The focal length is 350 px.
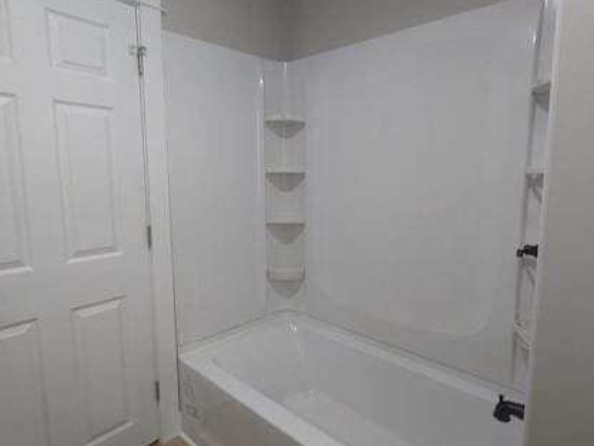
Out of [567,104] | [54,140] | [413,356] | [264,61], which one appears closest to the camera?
[567,104]

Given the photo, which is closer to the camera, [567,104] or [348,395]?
[567,104]

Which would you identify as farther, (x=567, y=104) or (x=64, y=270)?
(x=64, y=270)

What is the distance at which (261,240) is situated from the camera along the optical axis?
2.26 meters

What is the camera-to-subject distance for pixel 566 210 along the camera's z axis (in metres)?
0.51

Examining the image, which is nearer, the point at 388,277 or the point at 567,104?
the point at 567,104

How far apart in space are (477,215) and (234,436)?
145 centimetres

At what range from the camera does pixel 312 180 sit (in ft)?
7.19

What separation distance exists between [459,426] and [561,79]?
156 centimetres

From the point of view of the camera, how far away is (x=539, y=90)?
1.28 meters

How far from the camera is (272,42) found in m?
2.19

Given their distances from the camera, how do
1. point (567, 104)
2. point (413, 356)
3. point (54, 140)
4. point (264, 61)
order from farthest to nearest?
point (264, 61) → point (413, 356) → point (54, 140) → point (567, 104)

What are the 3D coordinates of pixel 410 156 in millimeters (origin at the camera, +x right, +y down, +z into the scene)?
(570, -332, 1716)

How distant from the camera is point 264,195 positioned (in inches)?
87.7

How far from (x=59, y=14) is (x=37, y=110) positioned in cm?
39

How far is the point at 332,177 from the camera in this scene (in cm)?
208

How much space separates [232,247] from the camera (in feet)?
6.93

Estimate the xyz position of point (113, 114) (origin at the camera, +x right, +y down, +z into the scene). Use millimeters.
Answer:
(-798, -475, 1567)

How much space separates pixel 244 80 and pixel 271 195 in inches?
27.7

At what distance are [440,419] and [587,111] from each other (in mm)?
1561

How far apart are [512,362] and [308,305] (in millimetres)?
1191

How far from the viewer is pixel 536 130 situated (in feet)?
4.38

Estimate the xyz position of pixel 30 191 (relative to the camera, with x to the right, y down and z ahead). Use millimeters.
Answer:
(-1012, -121, 1382)
